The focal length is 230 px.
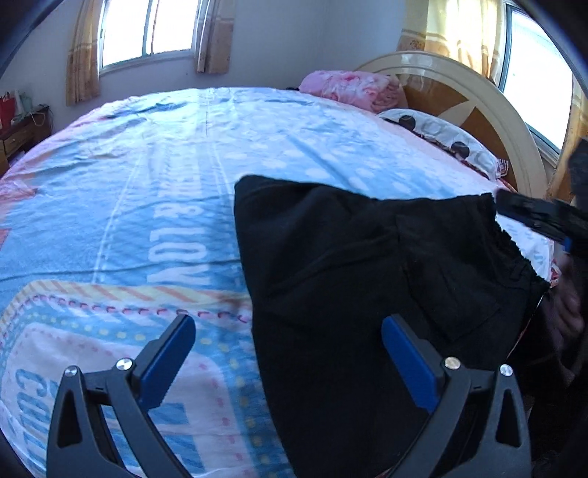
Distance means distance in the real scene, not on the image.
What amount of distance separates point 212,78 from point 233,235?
210.8 centimetres

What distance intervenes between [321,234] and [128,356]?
0.134 meters

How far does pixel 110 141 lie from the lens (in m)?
0.298

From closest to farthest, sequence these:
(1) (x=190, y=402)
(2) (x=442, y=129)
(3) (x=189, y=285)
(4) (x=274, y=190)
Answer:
(1) (x=190, y=402) → (3) (x=189, y=285) → (4) (x=274, y=190) → (2) (x=442, y=129)

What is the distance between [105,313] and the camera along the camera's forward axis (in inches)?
4.13

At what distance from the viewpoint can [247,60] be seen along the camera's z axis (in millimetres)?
1466

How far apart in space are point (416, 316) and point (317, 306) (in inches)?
2.37

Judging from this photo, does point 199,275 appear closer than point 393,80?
Yes

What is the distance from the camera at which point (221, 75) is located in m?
1.496

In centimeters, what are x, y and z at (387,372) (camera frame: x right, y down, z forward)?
(5.3, 6.3, 9.6)

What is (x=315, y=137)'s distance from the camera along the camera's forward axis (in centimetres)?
37.8

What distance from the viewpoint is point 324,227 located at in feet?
0.436

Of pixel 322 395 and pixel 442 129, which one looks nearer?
pixel 322 395

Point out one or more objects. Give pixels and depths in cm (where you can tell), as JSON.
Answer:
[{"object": "pink fluffy blanket", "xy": [353, 88], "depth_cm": 91.1}, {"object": "curved wood headboard", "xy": [474, 92]}, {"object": "bed sheet", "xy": [121, 206], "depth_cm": 17.6}, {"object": "white pillow", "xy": [441, 136], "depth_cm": 62.7}, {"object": "black pants", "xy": [349, 294], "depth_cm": 11.2}]

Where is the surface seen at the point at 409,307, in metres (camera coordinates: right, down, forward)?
(0.071, 0.032, 0.111)

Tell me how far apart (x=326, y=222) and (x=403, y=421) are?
12.6 cm

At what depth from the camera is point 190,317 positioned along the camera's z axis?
98 mm

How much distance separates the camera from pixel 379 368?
97 millimetres
